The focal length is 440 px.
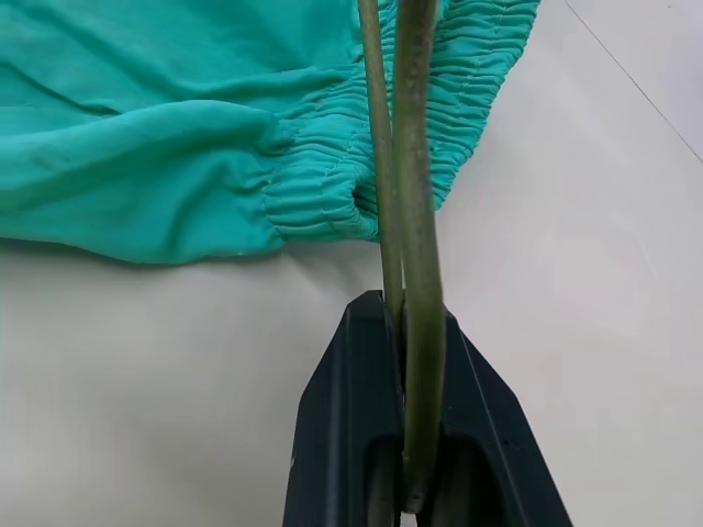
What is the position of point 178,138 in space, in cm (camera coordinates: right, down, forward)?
(-3.8, -2.8, 9.6)

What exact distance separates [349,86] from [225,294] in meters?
0.067

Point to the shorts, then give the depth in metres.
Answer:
(164, 132), 0.094 metres

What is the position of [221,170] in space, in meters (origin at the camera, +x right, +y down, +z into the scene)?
(-0.030, -0.022, 0.103)

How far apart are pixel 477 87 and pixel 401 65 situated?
0.217 feet

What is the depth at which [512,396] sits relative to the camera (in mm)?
64

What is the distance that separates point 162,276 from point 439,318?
0.073 metres

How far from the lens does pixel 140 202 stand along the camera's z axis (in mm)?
93

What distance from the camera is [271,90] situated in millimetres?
121

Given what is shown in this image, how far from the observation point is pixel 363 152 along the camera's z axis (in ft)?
0.341

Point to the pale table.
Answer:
(594,197)

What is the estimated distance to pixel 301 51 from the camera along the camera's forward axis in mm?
131

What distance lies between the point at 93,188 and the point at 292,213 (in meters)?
0.042

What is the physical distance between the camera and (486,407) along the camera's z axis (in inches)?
2.41

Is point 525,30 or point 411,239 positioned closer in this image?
point 411,239

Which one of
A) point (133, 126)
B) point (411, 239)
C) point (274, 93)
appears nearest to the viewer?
point (411, 239)

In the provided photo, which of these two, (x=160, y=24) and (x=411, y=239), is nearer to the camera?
(x=411, y=239)

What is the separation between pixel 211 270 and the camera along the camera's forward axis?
0.110 metres

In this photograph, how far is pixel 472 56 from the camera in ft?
0.375

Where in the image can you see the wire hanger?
[416, 220]
